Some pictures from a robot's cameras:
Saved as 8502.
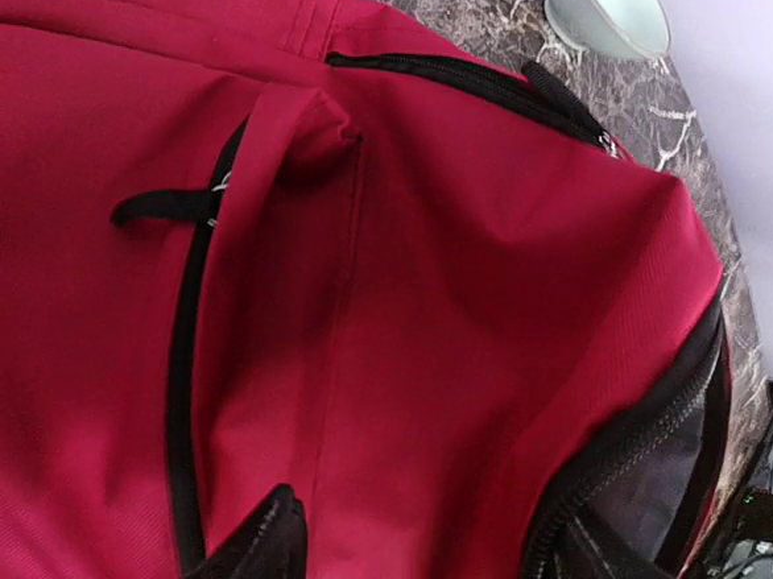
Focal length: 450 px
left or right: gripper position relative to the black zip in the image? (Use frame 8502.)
left
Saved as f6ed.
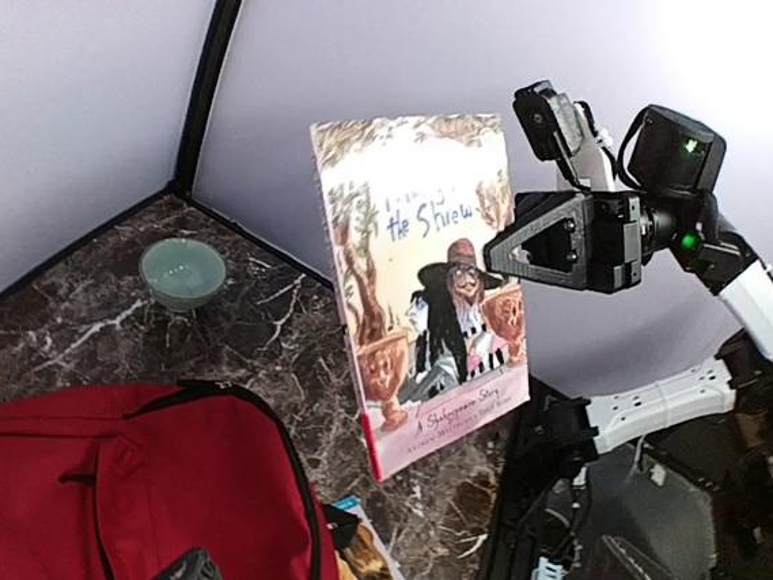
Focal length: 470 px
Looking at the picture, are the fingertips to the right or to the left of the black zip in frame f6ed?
right
